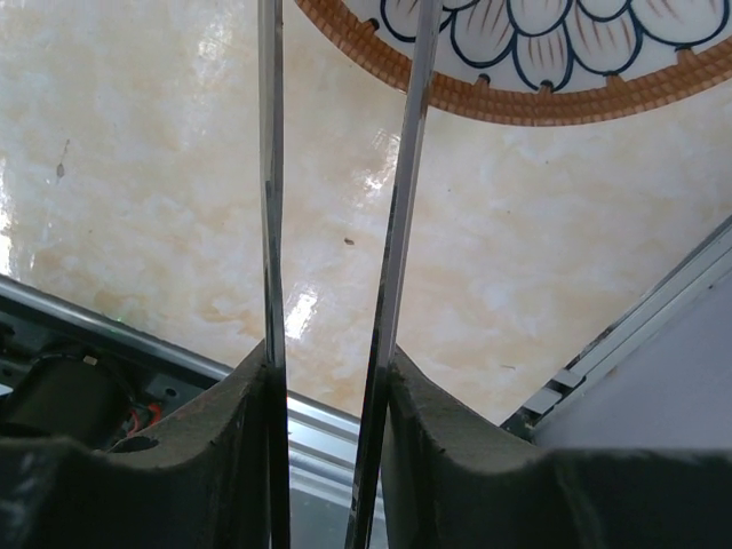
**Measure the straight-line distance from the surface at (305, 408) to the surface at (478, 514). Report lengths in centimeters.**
28.3

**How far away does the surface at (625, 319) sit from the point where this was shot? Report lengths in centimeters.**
28.0

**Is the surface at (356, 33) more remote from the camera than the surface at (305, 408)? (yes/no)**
No

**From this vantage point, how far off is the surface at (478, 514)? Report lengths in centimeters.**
4.6

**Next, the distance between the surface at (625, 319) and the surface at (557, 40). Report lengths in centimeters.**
17.1

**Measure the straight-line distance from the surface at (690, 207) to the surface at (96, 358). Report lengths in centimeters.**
31.7

